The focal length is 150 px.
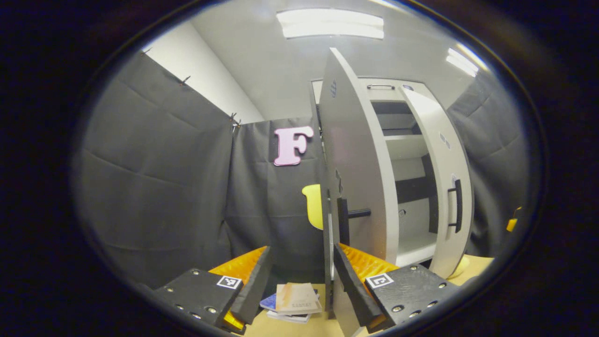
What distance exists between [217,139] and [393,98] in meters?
1.11

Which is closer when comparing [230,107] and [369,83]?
[369,83]

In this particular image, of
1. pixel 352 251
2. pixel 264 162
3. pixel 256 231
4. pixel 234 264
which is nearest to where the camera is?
pixel 234 264

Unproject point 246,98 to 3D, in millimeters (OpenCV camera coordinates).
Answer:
(-946, -1448, 2265)

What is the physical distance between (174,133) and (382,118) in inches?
41.73

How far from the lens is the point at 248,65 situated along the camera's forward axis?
1.64 m

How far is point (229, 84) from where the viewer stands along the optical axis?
1.73 metres

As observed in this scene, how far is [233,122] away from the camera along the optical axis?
1200 millimetres

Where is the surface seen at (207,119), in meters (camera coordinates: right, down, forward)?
(-0.673, -0.424, 0.874)

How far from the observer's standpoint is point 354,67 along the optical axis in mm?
1562

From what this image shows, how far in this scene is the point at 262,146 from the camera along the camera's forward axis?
106.9 cm

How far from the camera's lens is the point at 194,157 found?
727 mm

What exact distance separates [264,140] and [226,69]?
185.2cm

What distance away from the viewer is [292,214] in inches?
32.63

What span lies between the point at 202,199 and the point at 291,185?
0.55 m

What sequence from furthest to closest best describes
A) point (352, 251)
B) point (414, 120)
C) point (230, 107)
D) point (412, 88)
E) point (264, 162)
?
point (230, 107)
point (264, 162)
point (414, 120)
point (412, 88)
point (352, 251)

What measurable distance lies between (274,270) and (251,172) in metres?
0.75

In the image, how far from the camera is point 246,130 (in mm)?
1150

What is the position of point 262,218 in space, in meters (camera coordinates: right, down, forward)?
(-0.223, 0.324, 0.837)

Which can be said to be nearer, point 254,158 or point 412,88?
point 412,88

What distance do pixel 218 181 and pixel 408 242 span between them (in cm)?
115.7

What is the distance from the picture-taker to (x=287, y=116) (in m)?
3.13

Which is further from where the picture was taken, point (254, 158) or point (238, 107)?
point (238, 107)
